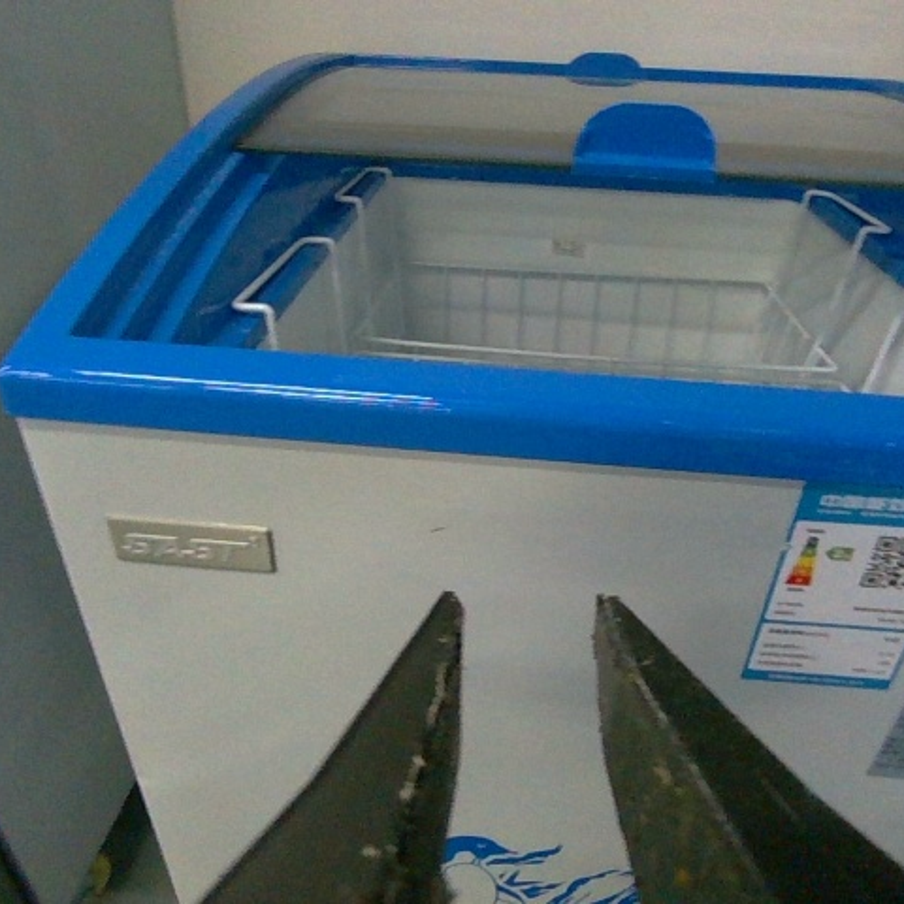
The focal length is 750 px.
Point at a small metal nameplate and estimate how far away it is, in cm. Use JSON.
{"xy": [228, 547], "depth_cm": 30.4}
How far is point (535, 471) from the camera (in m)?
0.275
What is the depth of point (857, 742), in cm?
33.3
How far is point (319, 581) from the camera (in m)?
0.310
